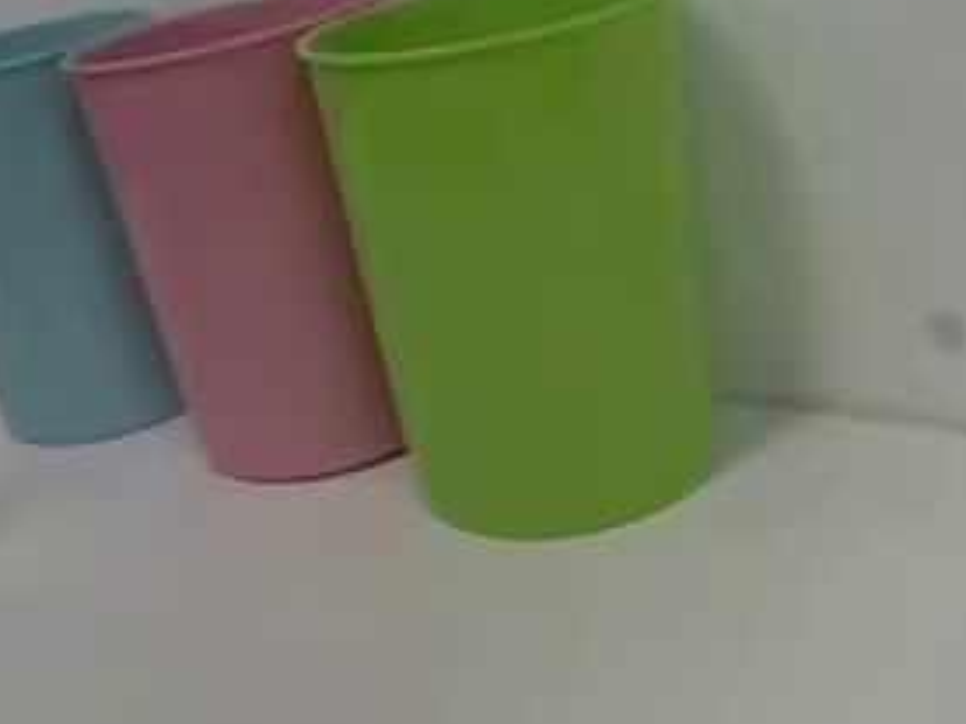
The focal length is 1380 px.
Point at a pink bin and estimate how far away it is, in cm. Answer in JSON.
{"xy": [243, 232], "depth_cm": 62.3}
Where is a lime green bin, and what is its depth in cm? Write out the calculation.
Location: (526, 253)
Edges: (364, 292), (696, 226)
Apparent size = √((696 - 364)² + (292 - 226)²) = 338 px
Actual size ≈ 14.0 cm
Depth = focal length × actual size / apparent size = 1380 × 14.0 / 338 = 57.2 cm
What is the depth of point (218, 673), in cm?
54.1
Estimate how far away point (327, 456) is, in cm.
68.0
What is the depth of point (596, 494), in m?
0.58
